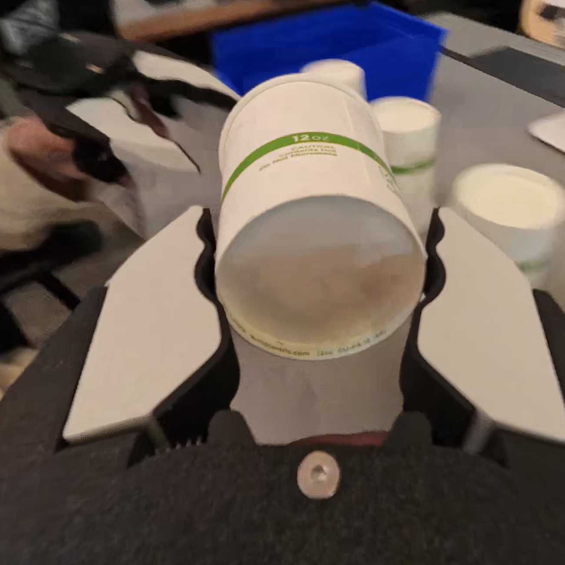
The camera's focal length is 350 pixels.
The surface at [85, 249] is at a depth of 46cm.
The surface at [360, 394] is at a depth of 26cm.
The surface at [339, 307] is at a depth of 11cm.
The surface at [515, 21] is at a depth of 121cm.
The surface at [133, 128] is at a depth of 23cm.
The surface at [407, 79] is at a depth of 44cm.
